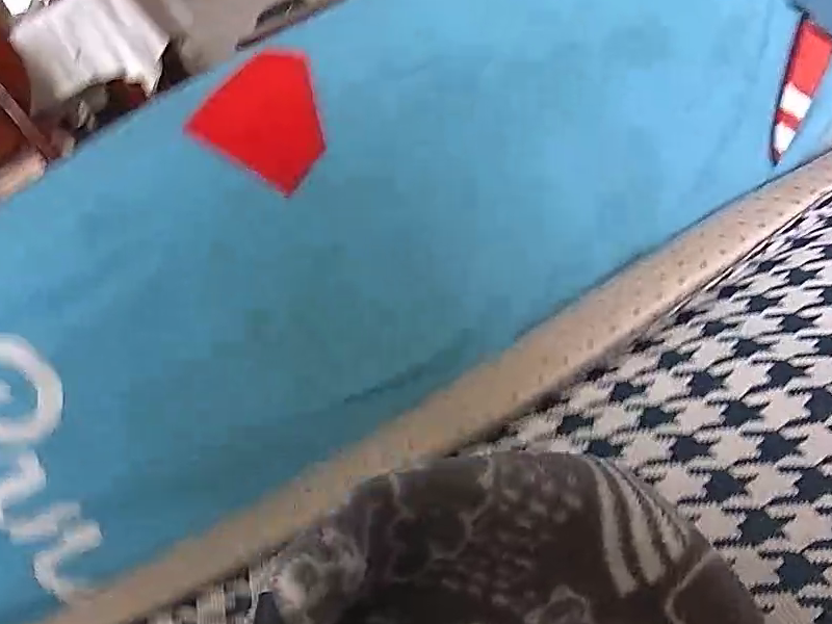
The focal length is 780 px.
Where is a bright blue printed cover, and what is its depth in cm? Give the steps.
Pixel: (210, 304)
Edge pixels: (130, 118), (322, 460)
Span in pixels = √((322 − 130)² + (460 − 118)²) = 392 px
Physical span ≈ 17.5 cm
Depth = focal length × physical span ÷ span in pixels = 780 × 17.5 ÷ 392 = 34.8 cm
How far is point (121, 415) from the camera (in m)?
0.33
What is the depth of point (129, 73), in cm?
162.7
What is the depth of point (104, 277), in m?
0.32
